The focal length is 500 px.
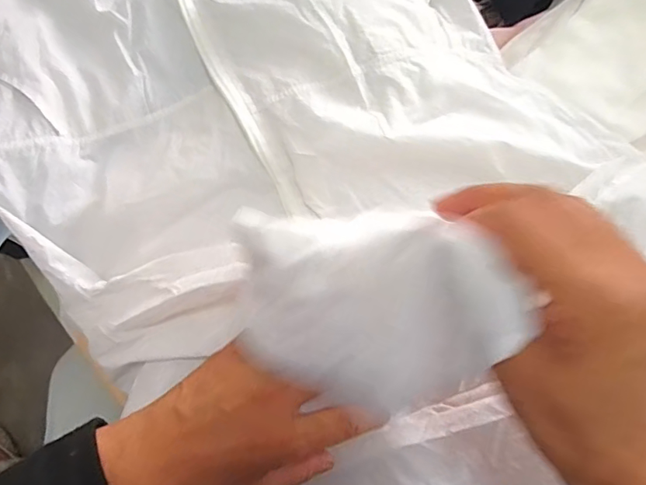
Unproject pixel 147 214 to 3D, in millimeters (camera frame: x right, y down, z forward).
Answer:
(-119, -19, 331)

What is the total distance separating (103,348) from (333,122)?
0.210 metres

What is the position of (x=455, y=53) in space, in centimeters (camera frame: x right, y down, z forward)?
(9.6, -13.9, 37.9)

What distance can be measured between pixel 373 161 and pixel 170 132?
0.493 ft

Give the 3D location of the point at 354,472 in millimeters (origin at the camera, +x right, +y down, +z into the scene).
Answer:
(18, 135, 297)

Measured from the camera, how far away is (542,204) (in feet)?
0.609

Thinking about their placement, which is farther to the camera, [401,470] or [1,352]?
[1,352]

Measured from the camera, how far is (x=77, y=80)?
0.381m

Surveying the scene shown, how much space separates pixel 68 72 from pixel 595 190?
0.390 metres

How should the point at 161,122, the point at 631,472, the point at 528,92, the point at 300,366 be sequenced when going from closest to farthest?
the point at 631,472
the point at 300,366
the point at 161,122
the point at 528,92

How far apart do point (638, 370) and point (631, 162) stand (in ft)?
0.722

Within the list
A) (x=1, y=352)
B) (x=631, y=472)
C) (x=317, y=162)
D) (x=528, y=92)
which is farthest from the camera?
(x=1, y=352)

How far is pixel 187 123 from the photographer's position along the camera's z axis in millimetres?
361

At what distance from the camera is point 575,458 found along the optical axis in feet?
0.584

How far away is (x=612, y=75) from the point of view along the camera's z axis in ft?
1.580

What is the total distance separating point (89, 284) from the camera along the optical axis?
325mm

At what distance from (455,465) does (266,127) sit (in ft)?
0.779

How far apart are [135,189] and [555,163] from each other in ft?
0.928

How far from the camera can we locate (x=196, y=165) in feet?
1.100

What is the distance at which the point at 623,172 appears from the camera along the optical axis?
0.344 metres

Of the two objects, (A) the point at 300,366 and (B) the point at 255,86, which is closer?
(A) the point at 300,366

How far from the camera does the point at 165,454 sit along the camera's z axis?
0.235 metres

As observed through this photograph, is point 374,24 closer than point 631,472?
No
